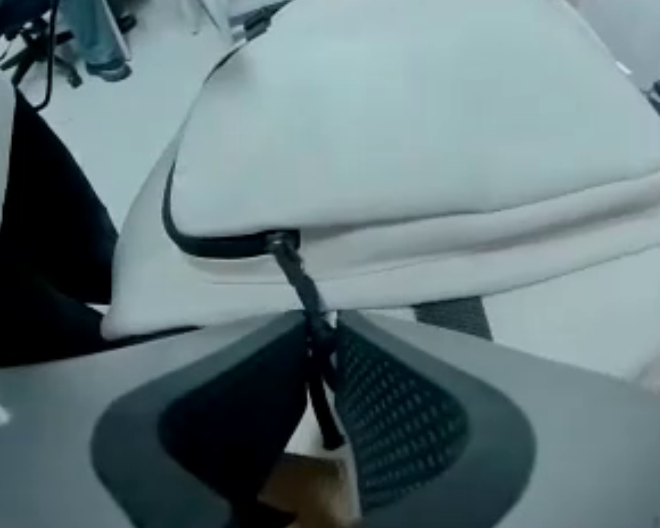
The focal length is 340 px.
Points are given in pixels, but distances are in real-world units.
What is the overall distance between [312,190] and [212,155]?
75mm

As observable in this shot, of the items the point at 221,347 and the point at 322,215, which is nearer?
the point at 221,347

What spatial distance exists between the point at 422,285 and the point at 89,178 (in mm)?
1344

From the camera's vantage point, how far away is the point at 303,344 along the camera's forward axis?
113 mm

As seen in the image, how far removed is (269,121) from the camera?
178 mm

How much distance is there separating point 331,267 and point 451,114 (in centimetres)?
8.8

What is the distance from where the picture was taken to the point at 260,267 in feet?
0.49

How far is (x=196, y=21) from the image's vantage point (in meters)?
1.31

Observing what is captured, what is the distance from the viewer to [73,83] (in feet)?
3.88

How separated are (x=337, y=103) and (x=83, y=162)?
134.8 centimetres

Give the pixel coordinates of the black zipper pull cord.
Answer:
(322, 340)

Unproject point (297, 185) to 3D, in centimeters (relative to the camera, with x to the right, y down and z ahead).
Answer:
(-1.5, -3.4, 15.0)

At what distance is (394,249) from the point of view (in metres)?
0.13

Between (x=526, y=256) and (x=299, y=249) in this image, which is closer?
(x=526, y=256)

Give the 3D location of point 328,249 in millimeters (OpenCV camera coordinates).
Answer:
(0, -6, 137)

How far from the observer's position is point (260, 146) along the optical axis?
0.557 ft

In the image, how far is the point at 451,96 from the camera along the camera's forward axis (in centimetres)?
14.7

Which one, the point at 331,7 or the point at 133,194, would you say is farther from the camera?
the point at 133,194
